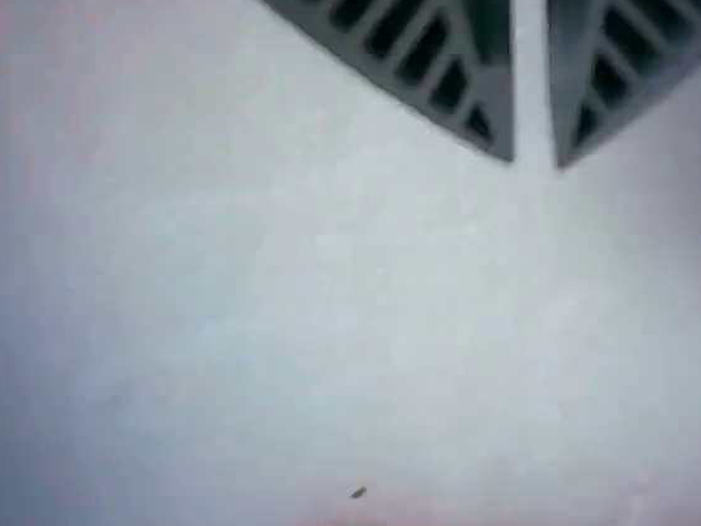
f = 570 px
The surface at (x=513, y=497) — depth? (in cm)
19.1

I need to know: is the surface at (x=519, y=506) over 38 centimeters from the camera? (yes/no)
No.

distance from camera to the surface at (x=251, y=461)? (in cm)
19.9

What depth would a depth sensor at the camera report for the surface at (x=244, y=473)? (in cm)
19.8

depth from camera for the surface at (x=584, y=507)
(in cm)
19.0

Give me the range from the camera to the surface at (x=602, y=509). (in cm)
18.9

